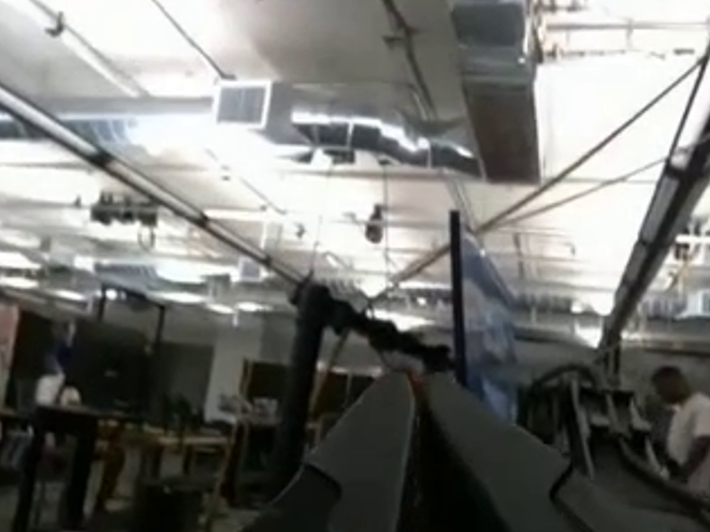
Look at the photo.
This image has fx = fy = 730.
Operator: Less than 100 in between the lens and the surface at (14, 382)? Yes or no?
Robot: No.
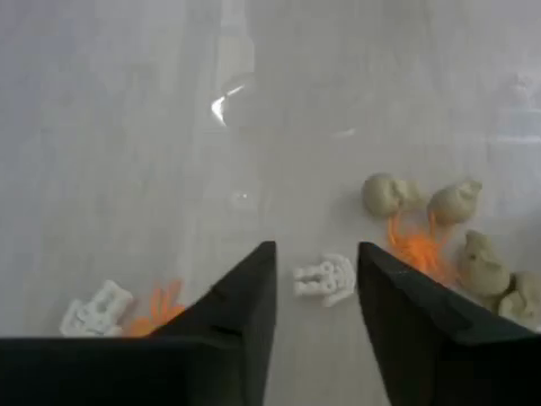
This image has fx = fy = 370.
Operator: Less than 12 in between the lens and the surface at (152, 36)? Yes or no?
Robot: Yes.
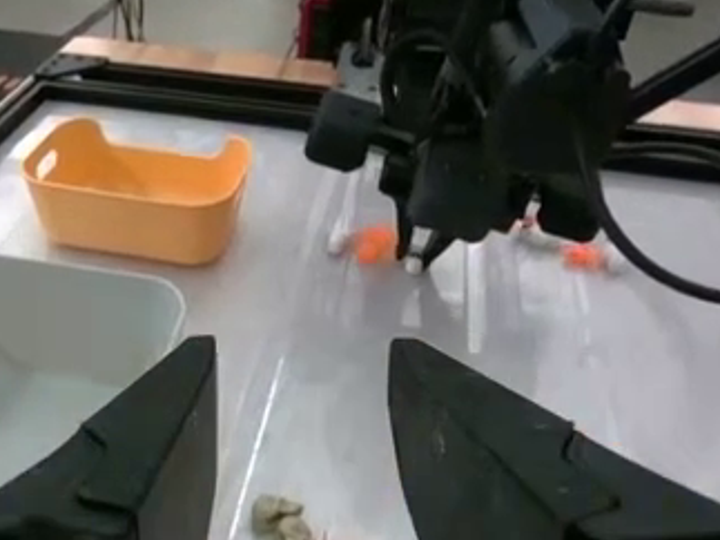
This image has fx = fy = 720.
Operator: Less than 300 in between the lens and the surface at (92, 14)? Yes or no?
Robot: Yes.
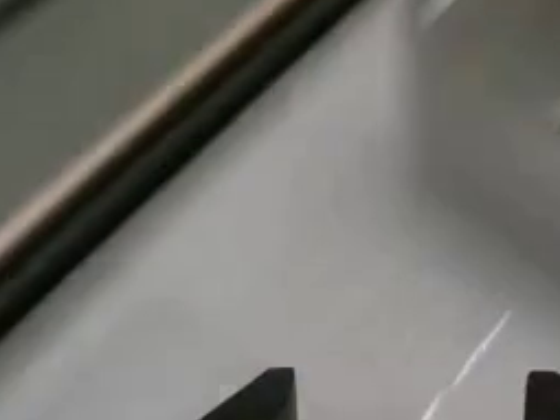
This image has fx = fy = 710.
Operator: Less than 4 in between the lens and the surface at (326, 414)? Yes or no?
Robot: No.
